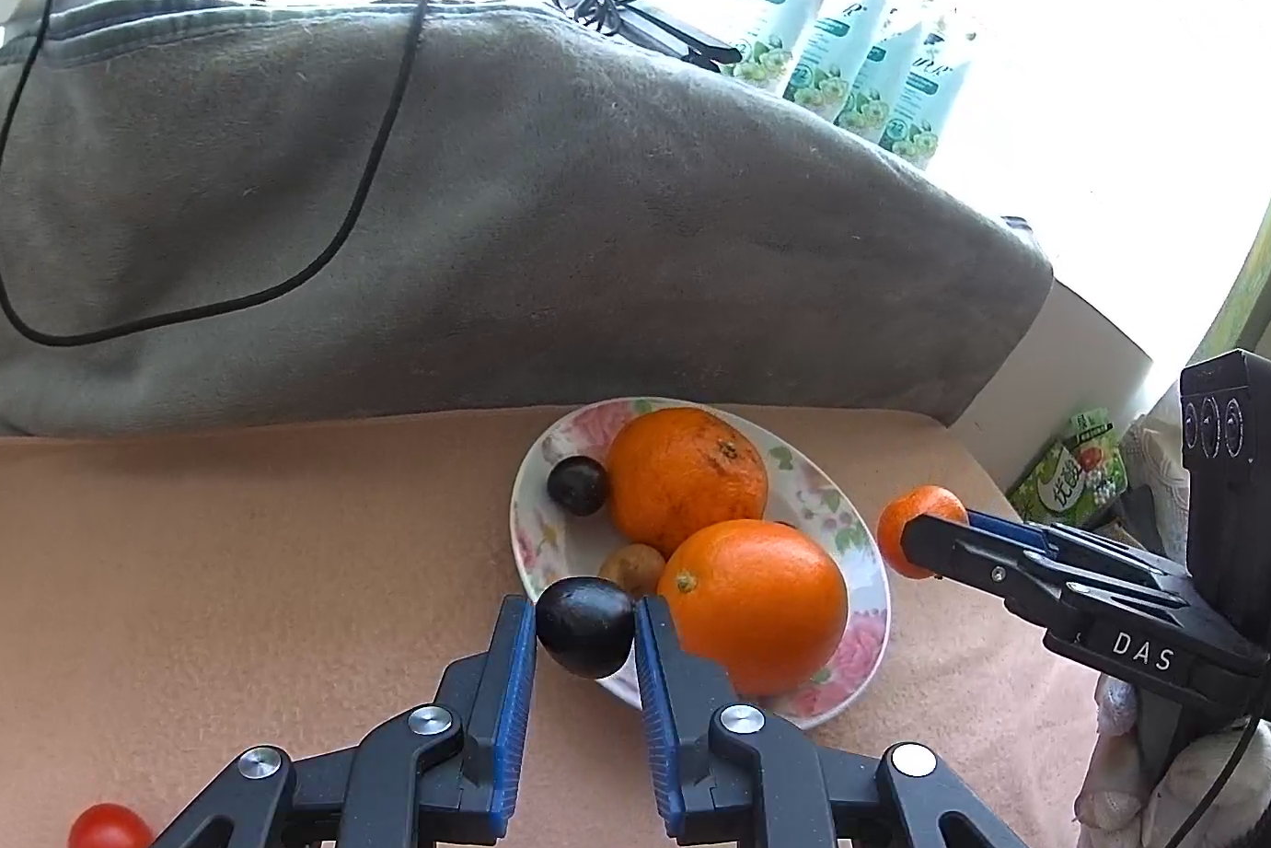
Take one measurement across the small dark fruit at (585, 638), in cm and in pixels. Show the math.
True span ≈ 2.2 cm
Edge pixels: (585, 577), (585, 677)
Apparent span = 677 - 577 = 100 px
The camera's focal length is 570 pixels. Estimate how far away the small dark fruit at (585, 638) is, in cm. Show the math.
Distance from the camera = focal length · true span / apparent span = 570 · 2.2 / 100 = 12.5 cm
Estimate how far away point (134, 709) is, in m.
0.138
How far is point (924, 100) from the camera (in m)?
0.382
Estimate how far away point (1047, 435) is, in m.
0.595
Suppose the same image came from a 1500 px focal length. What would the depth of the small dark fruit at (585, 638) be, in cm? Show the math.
Distance from the camera = focal length · true span / apparent span = 1500 · 2.2 / 100 = 33.0 cm
